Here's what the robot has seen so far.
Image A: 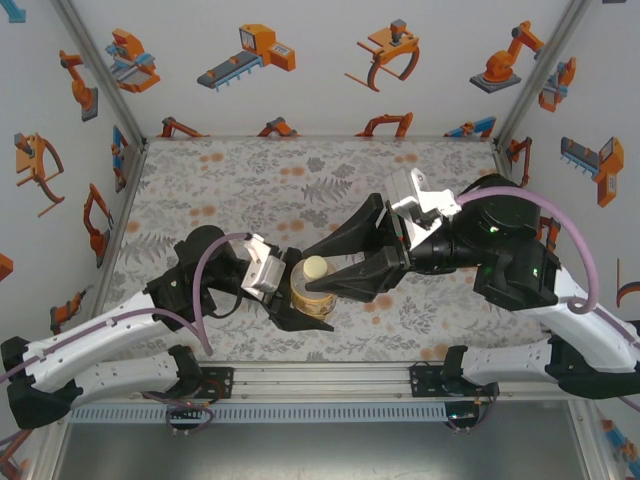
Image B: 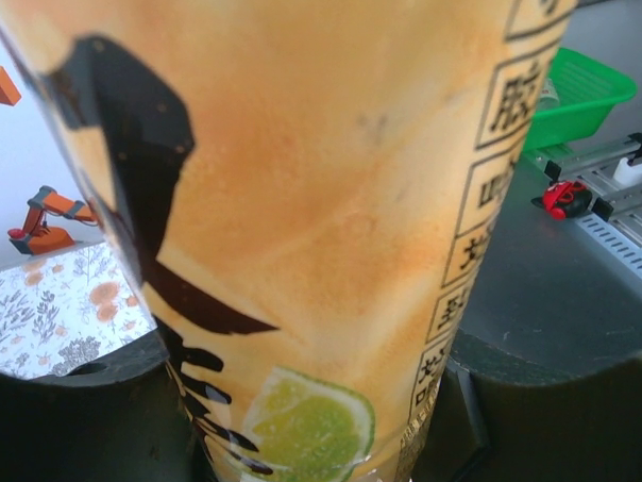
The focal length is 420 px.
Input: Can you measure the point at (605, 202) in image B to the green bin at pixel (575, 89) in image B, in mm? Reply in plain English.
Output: Measured in 3D, the distance from the point at (605, 202) in image B to the green bin at pixel (575, 89) in image B is 315 mm.
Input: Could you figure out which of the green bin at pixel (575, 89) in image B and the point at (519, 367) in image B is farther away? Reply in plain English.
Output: Seen from the camera, of the green bin at pixel (575, 89) in image B and the point at (519, 367) in image B the further one is the green bin at pixel (575, 89) in image B.
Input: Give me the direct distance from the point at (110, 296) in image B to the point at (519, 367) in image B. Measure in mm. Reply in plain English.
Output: As the crow flies, the point at (110, 296) in image B to the point at (519, 367) in image B is 661 mm.
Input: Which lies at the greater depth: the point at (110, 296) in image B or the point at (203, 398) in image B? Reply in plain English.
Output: Between the point at (110, 296) in image B and the point at (203, 398) in image B, the more distant from the lens is the point at (110, 296) in image B.
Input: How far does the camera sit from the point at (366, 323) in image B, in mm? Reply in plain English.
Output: Relative to the camera, the point at (366, 323) in image B sits at a depth of 59 mm.
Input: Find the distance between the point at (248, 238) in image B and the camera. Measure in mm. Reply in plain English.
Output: The scene depth at the point at (248, 238) in image B is 50 mm.
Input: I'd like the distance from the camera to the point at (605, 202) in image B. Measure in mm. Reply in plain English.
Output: The z-distance from the camera to the point at (605, 202) in image B is 651 mm.
